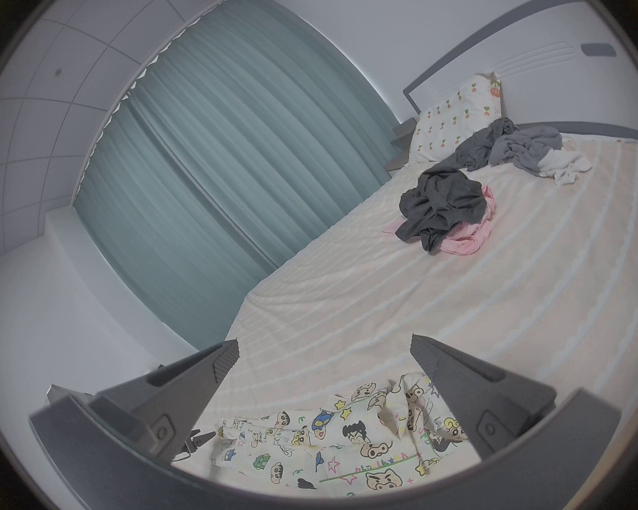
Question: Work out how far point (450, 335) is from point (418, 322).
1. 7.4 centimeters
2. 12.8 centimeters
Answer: 1.

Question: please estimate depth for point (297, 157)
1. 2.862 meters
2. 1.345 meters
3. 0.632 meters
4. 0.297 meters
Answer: 2.

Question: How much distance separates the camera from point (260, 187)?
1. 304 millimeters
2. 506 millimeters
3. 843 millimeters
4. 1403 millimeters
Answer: 4.

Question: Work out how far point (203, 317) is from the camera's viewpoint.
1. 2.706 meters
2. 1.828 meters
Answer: 2.

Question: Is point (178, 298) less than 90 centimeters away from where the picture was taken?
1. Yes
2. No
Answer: 2.

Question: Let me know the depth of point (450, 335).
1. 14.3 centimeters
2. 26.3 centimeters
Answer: 2.

